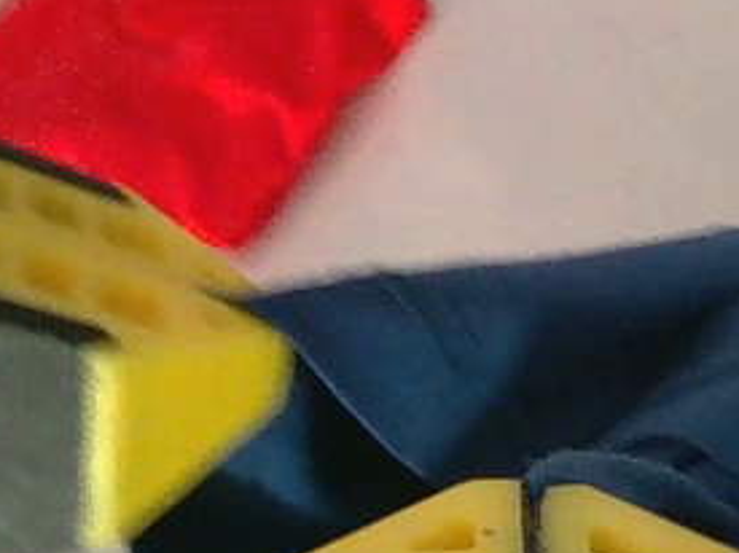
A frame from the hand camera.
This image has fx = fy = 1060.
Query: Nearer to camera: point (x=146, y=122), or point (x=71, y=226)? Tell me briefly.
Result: point (x=71, y=226)
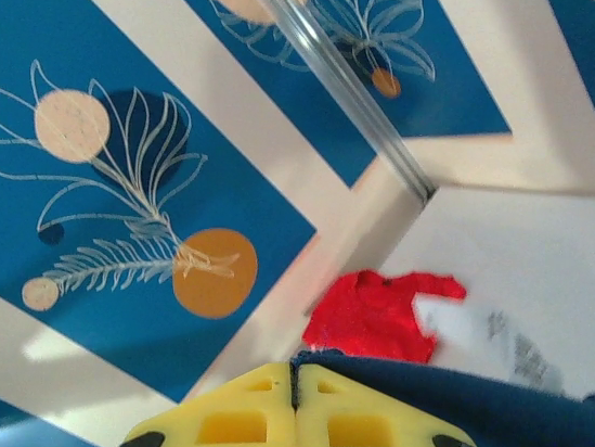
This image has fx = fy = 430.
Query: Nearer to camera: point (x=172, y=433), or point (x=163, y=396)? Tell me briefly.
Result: point (x=172, y=433)
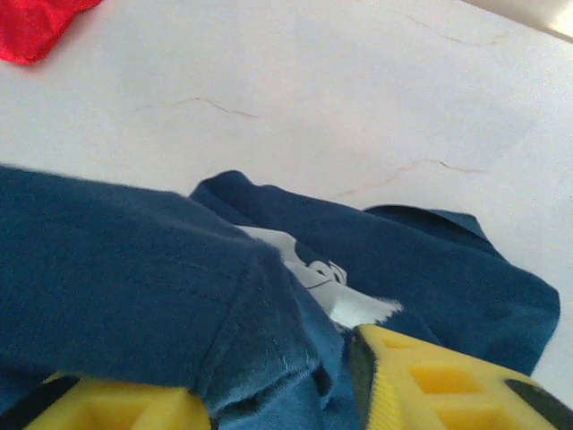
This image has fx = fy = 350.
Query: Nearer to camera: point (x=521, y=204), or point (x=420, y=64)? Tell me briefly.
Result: point (x=521, y=204)
